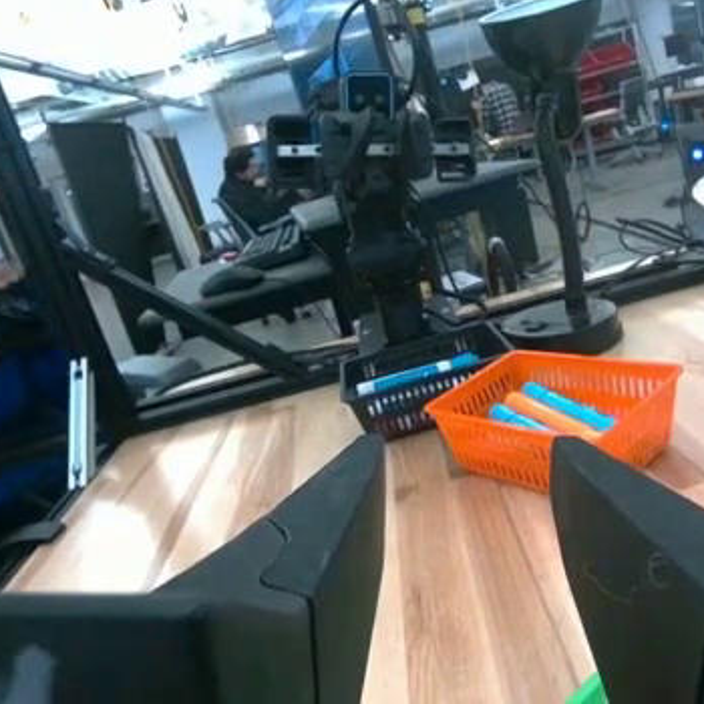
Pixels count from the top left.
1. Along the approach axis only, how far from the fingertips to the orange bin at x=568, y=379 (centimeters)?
37.2cm
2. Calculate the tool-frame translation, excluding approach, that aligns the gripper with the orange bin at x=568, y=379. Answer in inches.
4.5in right / 5.8in down
